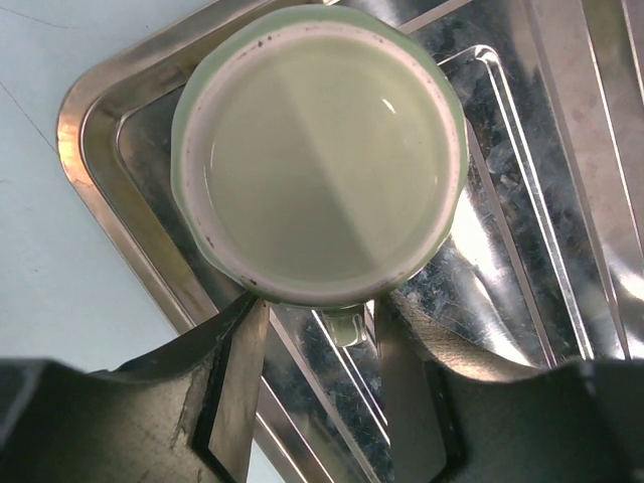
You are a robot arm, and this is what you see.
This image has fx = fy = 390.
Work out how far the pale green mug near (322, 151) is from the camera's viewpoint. Close to 0.105m.
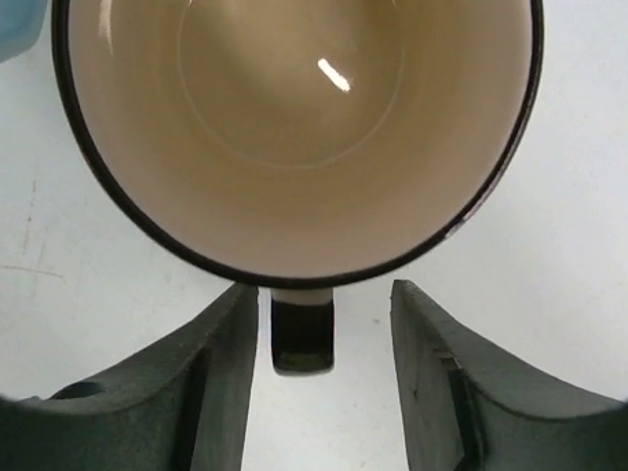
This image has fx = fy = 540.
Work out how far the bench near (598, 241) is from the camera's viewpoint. Close to 0.201m.
